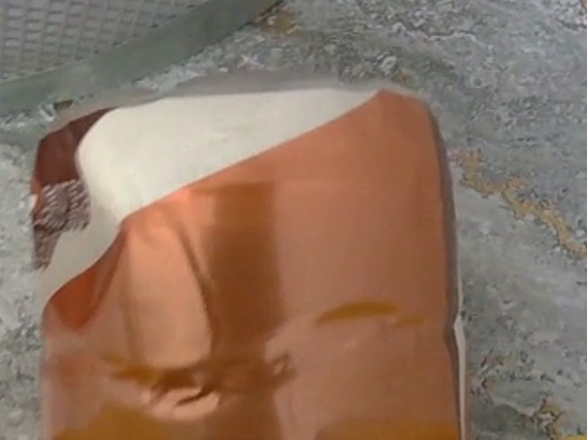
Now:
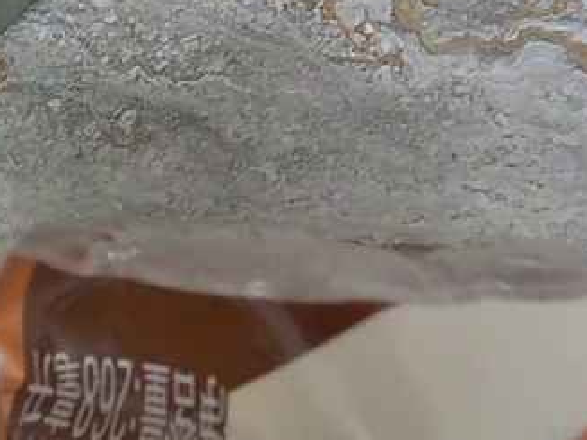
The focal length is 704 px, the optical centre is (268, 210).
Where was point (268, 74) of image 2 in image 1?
[509, 34]
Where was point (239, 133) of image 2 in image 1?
[480, 81]
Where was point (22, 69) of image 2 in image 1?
[307, 19]
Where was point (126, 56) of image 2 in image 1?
[391, 14]
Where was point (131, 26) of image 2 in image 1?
out of view
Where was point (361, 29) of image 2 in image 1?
out of view
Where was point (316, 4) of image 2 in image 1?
out of view
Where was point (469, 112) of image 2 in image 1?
out of view
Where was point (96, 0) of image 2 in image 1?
out of view
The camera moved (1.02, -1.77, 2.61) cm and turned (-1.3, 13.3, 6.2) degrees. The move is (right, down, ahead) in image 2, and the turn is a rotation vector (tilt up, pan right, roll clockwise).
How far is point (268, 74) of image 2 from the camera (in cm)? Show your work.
In image 1: (509, 34)
Lens distortion: small
Corrected for the turn = (509, 34) rotated by (1.3, -13.3, -6.2) degrees = (318, 10)
Parallax in y = 10 - 74 = -64 px
Pixels from centre = 10 - 210 = -200 px
Depth = (focal length * move down - pixels from centre * move ahead) / parallax = (704 * (-1.77) - (-200) * 2.61) / (-64) = (-1246.08 - (-522)) / (-64) = -724.08 / (-64) = 11.3 cm
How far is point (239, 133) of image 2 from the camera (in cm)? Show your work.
In image 1: (480, 81)
Lens distortion: small
Corrected for the turn = (480, 81) rotated by (1.3, -13.3, -6.2) degrees = (296, 57)
Parallax in y = 57 - 133 = -76 px
Pixels from centre = 57 - 210 = -153 px
Depth = (focal length * move down - pixels from centre * move ahead) / parallax = (704 * (-1.77) - (-153) * 2.61) / (-76) = (-1246.08 - (-399.33)) / (-76) = -846.75 / (-76) = 11.1 cm
